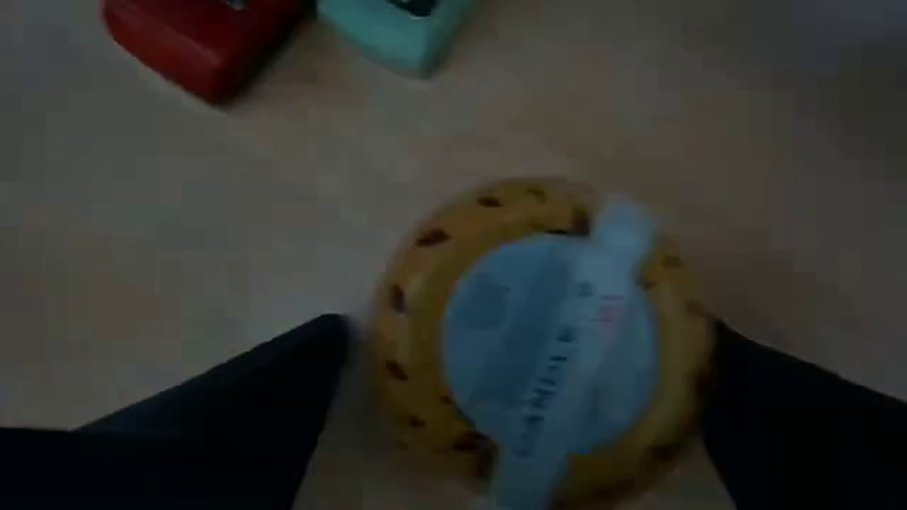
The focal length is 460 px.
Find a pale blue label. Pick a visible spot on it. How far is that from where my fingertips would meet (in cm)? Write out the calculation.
Where the fingertips would meet: at (499, 336), depth ≈ 10.9 cm
Pale blue label: at (546, 347), depth ≈ 7.7 cm
Forward = object depth − fingertip depth = 7.7 − 10.9 = -3.2 cm
Right of the fingertips ≈ 0.5 cm
Down from the fingertips ≈ -0.3 cm
Distance = √(forward² + right² + down²) = √((-3.2)² + 0.5² + (-0.3)²) = 3.3 cm
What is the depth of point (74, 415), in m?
0.109
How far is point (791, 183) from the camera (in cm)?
11.6
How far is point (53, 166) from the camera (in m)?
0.121
